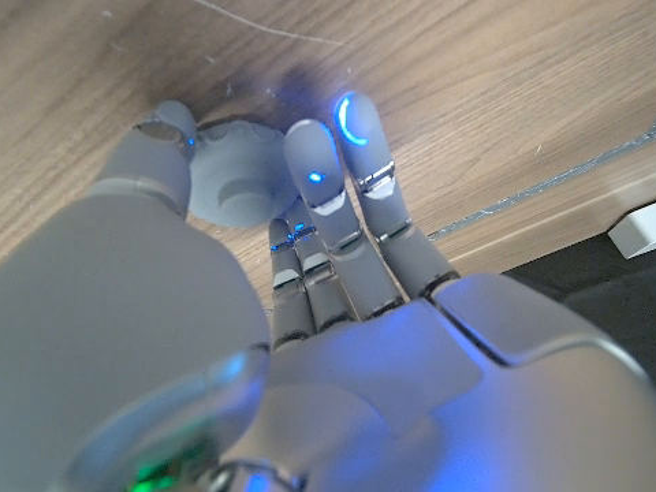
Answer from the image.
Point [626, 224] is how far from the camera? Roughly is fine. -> 0.42 meters
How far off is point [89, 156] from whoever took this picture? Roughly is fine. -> 0.13 meters
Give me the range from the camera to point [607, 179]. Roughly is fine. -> 0.30 meters
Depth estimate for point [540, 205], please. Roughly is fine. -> 0.31 meters
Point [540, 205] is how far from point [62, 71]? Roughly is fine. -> 0.36 meters
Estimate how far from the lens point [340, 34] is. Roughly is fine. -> 0.12 meters
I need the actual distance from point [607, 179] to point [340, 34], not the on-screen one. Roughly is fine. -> 0.33 meters
